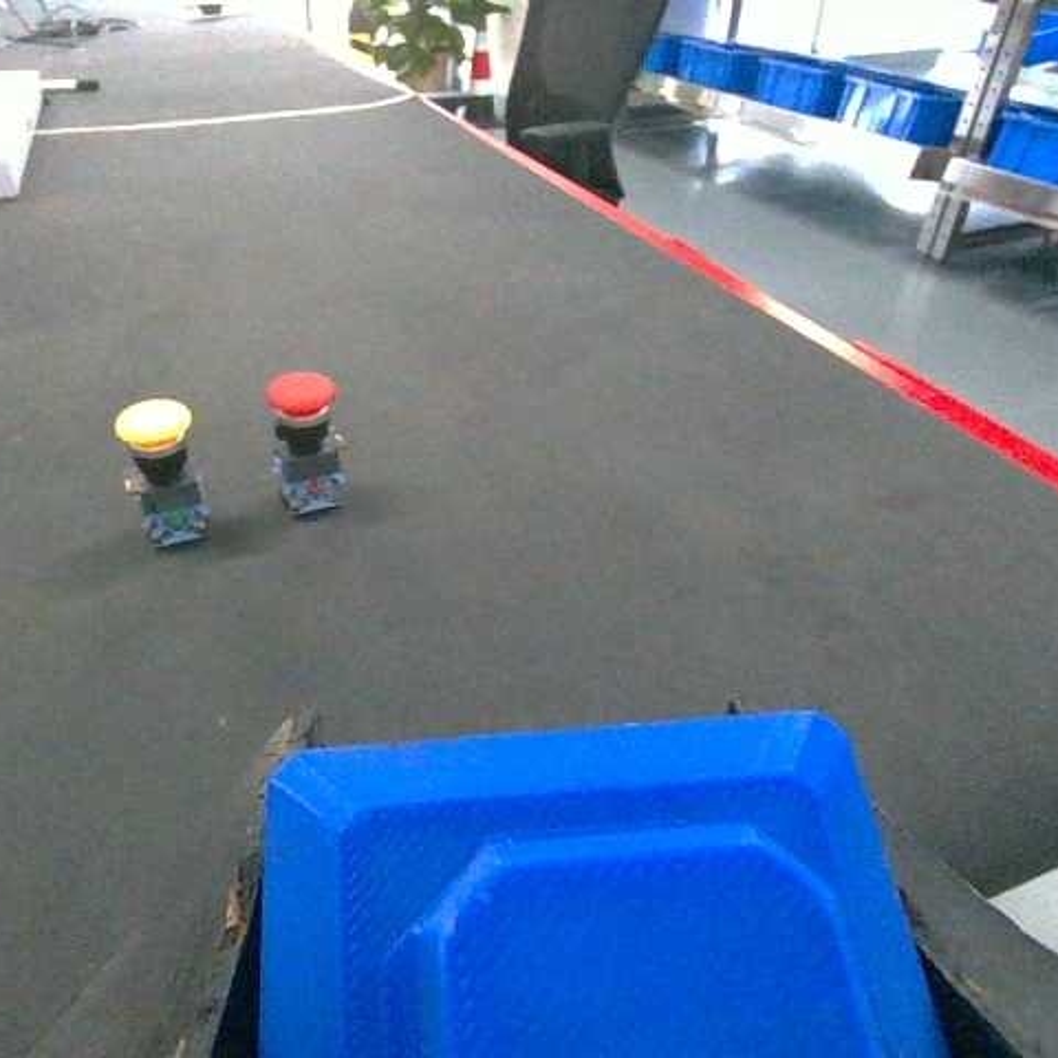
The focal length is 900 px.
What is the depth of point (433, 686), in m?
0.423
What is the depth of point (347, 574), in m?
0.487
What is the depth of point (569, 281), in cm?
84.0
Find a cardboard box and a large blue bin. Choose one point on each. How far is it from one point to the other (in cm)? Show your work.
Cardboard box: pixel (5, 100), depth ≈ 122.3 cm
Large blue bin: pixel (671, 891), depth ≈ 6.1 cm
Gap in the image plane ≈ 90.0 cm
Depth gap = 122.3 − 6.1 = 116.2 cm
Straight-line distance = √(gap in the image plane² + depth gap²) = √(90.0² + 116.2²) = 147.0 cm
